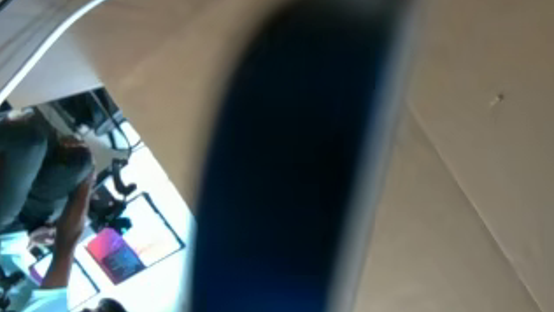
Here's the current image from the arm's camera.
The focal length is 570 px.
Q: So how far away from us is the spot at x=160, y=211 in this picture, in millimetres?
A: About 2995 millimetres.
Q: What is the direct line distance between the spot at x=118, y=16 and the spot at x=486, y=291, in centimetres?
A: About 67.7 centimetres.
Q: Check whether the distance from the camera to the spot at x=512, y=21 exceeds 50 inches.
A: No.
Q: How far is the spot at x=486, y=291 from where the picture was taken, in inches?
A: About 35.2 inches.
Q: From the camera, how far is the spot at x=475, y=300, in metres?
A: About 0.899 metres.
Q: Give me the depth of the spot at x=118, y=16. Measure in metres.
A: About 0.650 metres.
